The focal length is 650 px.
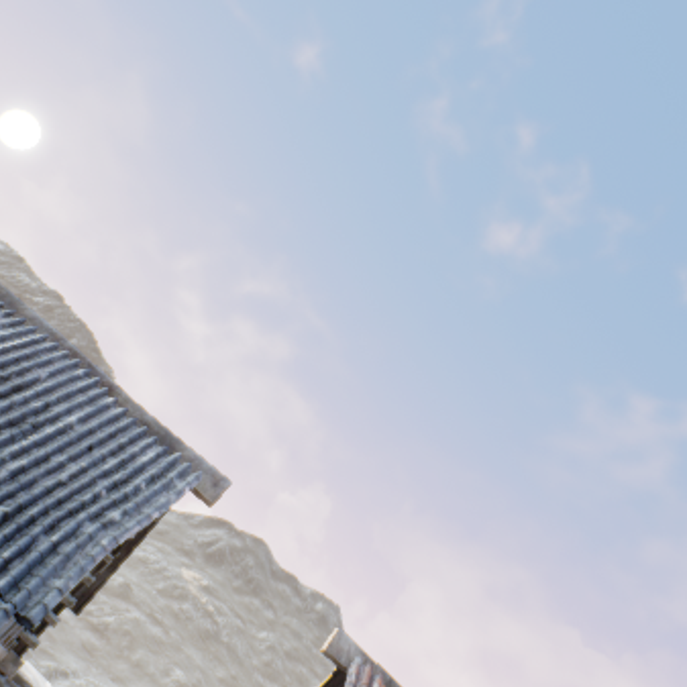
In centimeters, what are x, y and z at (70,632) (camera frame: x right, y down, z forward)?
(-2241, 2392, 5605)

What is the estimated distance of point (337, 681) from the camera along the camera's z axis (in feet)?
31.0

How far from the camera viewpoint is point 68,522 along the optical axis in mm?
6944

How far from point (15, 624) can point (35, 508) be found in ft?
7.95

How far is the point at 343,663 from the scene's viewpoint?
9.24 m

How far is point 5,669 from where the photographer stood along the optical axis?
30.4ft

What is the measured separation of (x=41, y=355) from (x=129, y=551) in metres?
2.92

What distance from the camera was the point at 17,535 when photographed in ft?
21.2

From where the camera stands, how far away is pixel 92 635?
6000 centimetres

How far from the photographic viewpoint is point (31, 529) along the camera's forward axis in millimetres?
6614

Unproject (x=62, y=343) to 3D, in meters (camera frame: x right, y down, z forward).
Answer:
(-3.82, -0.01, 9.16)

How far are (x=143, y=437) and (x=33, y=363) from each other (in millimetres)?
1652

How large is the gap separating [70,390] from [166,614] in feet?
254

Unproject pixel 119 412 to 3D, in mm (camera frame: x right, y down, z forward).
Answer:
(-2942, 911, 8852)

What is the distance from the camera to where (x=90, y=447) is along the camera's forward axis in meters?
8.01

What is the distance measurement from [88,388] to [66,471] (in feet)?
5.34

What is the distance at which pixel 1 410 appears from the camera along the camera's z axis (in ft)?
24.8
